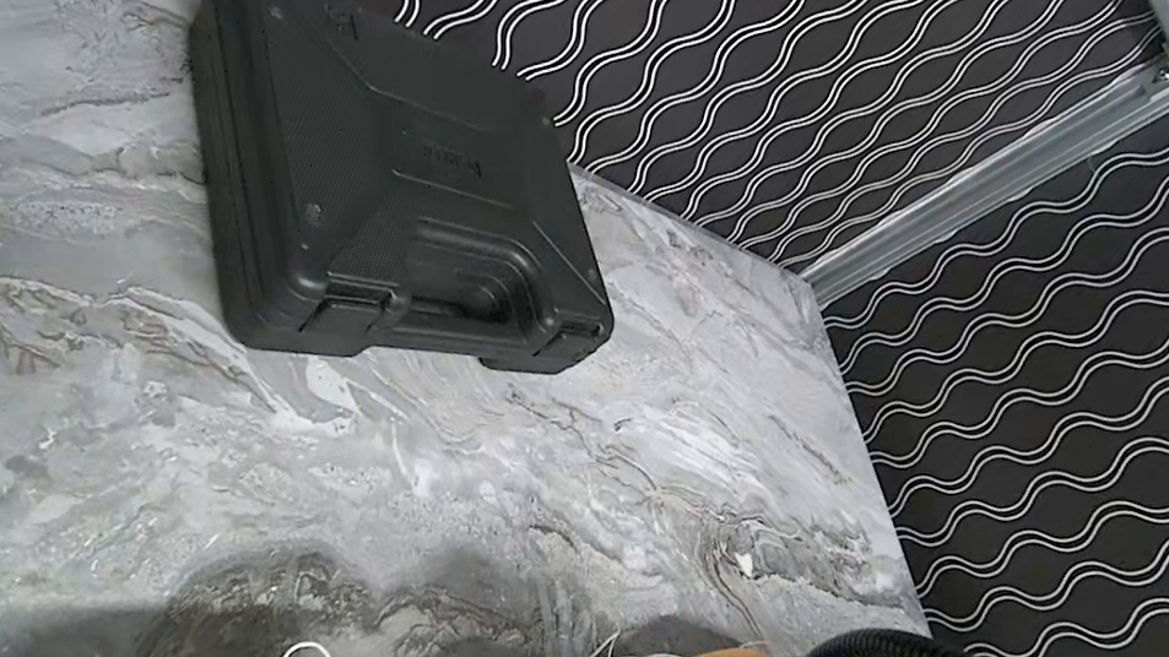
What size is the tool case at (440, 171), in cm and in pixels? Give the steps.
True size ~ 22.4 cm
Opposite edges: (201, 151), (573, 183)
Size in the image = sqrt((573 - 201)**2 + (183 - 151)**2) = 373 px
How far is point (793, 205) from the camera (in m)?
0.865
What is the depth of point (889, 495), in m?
0.902
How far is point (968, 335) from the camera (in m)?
0.870
